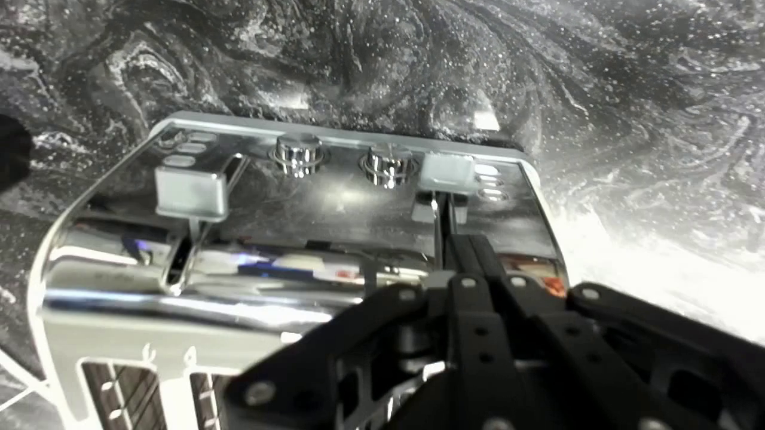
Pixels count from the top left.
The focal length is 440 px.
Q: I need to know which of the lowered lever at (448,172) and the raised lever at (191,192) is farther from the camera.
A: the lowered lever
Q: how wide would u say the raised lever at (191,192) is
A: approx. 1.2 inches
